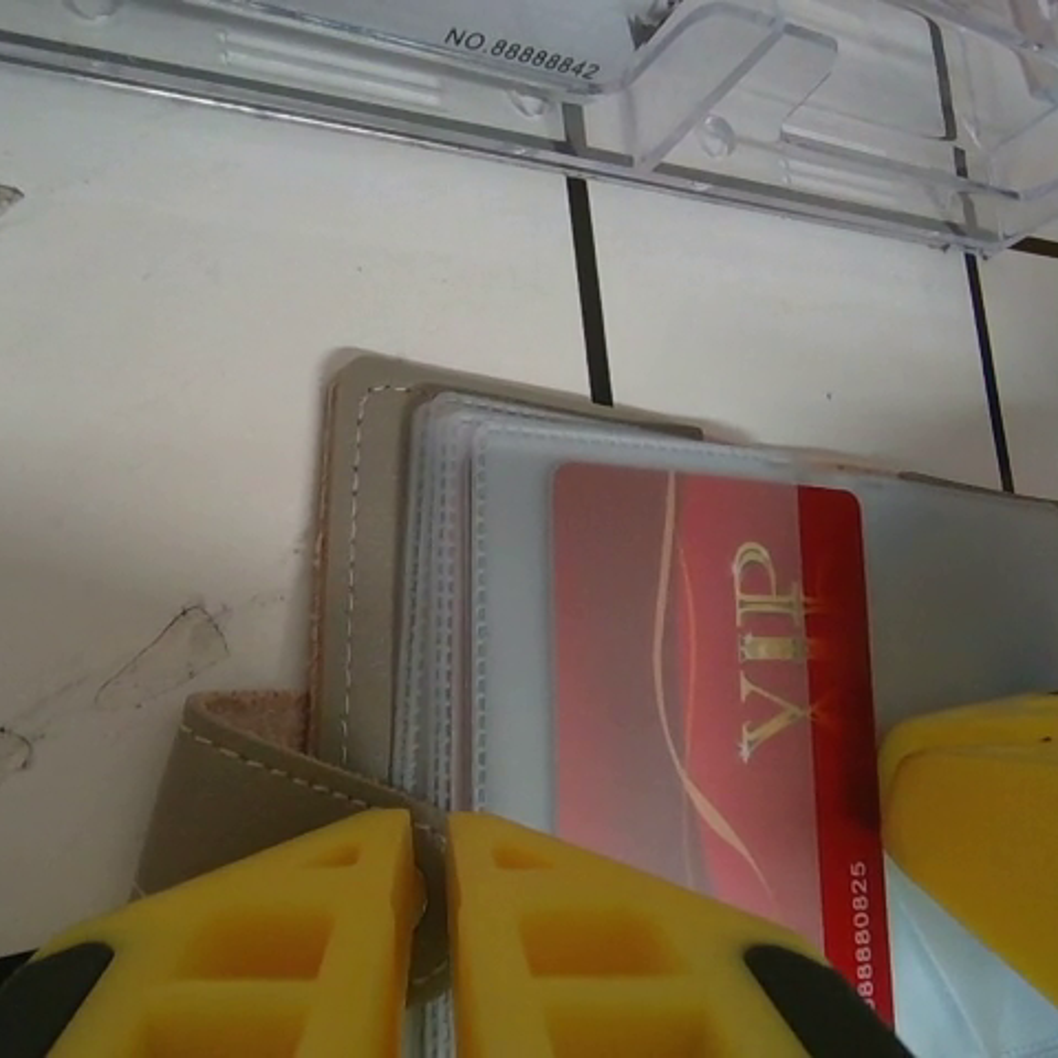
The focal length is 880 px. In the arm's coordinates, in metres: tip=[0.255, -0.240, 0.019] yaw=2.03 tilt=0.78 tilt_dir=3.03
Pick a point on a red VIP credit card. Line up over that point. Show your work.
Red VIP credit card: at (706, 706)
Where the gripper would land: (379, 834)
Gap right in the image ≈ 0.041 m
Gap up in the image ≈ 0.014 m
Image right, in the arm's axes = (cos(yaw), sin(yaw)) = (cos(2.03), sin(2.03)) = (-0.443, 0.896)
Image up, in the arm's axes = (-sin(yaw), cos(yaw)) = (-0.896, -0.443)
Move = gap right × image right + gap up × image up = 0.041 × (-0.443, 0.896) + 0.014 × (-0.896, -0.443) = (-0.031, 0.031) m
Target = tip + move = (0.255, -0.240) + (-0.031, 0.031) = (0.224, -0.209) m
Distance to move = √((-0.031)² + 0.031²) = 0.044 m
Lined up already (within 0.02 m)? 0.044 ≥ 0.02, so no
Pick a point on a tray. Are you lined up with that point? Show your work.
Tray: at (441, 67)
Where the gripper would land: (379, 834)
Gap right in the image ≈ 0.008 m
Gap up in the image ≈ 0.103 m
Image right, in the arm's axes = (cos(yaw), sin(yaw)) = (cos(2.03), sin(2.03)) = (-0.443, 0.896)
Image up, in the arm's axes = (-sin(yaw), cos(yaw)) = (-0.896, -0.443)
Move = gap right × image right + gap up × image up = 0.008 × (-0.443, 0.896) + 0.103 × (-0.896, -0.443) = (-0.096, -0.038) m
Target = tip + move = (0.255, -0.240) + (-0.096, -0.038) = (0.159, -0.278) m
Distance to move = √((-0.096)² + (-0.038)²) = 0.103 m
Lined up (within 0.02 m)? 0.103 ≥ 0.02, so no
